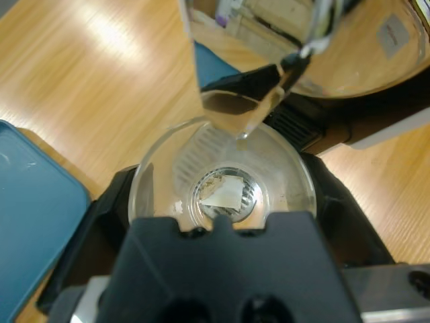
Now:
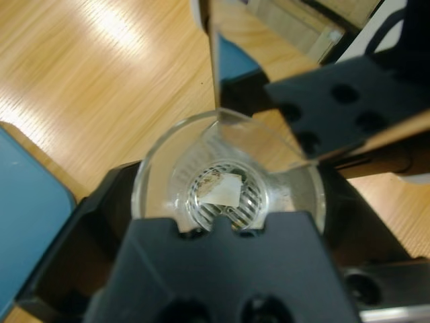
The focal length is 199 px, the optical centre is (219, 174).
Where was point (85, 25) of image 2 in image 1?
[93, 39]
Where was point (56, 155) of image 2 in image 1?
[70, 154]
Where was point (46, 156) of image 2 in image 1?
[61, 156]
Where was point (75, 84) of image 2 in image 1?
[85, 91]
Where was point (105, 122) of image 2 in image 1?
[113, 124]
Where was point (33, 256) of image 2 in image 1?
[51, 245]
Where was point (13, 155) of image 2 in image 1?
[32, 156]
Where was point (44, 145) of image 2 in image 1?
[58, 147]
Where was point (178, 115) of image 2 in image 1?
[177, 115]
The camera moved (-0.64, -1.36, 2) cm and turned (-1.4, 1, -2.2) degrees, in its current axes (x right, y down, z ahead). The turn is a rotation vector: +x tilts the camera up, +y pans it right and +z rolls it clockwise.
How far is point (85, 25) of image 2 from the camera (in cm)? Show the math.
Same point in image 1: (93, 39)
Lens distortion: small
Without the rotation = (93, 39) rotated by (1.4, -1, 2.2) degrees = (91, 25)
Shift in x = 91 − 85 = 6 px, too small to triangulate
Depth by eye ≈ 20.4 cm
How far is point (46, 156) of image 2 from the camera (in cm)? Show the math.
Same point in image 1: (61, 156)
Lens distortion: small
Without the rotation = (61, 156) rotated by (1.4, -1, 2.2) degrees = (56, 145)
Shift in y = 145 − 156 = -11 px
Pixels from centre = 145 − 174 = -29 px
Depth = (focal length × move down − pixels from centre × move ahead) ÷ shift = (199 × (-1.36) − (-29) × 2) ÷ (-11) = (-270.64 − (-58)) ÷ (-11) = -212.64 ÷ (-11) = 19.3 cm
